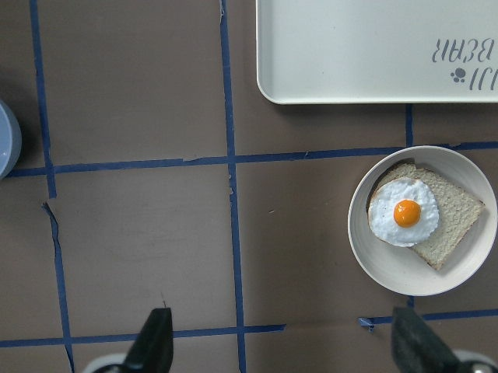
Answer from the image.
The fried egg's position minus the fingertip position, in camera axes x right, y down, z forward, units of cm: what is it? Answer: (18.1, -2.5, 29.7)
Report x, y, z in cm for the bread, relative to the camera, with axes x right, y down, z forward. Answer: (27.6, 2.8, 47.3)
